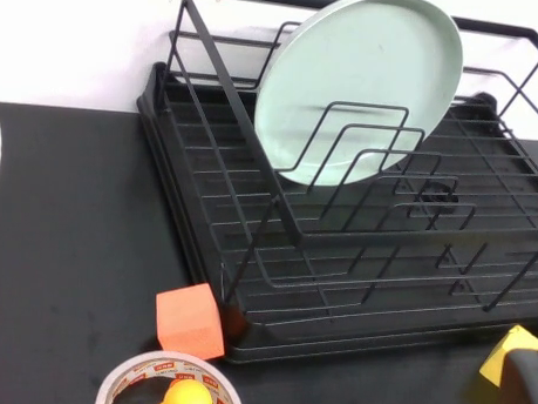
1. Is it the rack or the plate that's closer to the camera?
the rack
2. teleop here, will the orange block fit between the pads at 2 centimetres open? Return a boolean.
false
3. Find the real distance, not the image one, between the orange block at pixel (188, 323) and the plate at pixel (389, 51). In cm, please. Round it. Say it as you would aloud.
thirty centimetres
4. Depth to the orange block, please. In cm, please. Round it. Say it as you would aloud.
forty-eight centimetres
